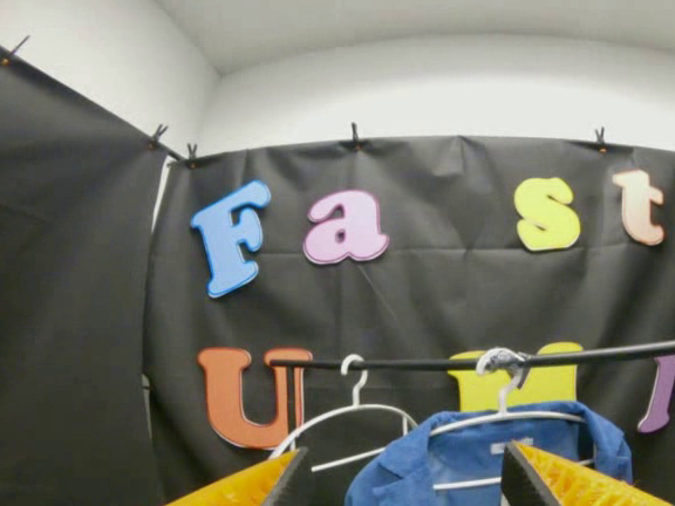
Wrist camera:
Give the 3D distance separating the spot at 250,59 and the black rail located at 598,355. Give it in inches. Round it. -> 102 inches
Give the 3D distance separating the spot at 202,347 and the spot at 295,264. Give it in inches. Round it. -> 14 inches
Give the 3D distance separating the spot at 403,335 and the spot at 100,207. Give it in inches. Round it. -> 34 inches
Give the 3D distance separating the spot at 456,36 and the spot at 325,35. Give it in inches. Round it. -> 31 inches
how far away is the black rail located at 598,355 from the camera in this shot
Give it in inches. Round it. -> 12 inches
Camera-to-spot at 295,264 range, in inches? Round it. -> 37 inches
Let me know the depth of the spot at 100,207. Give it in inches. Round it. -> 33 inches
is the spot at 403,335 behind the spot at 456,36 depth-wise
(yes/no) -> no
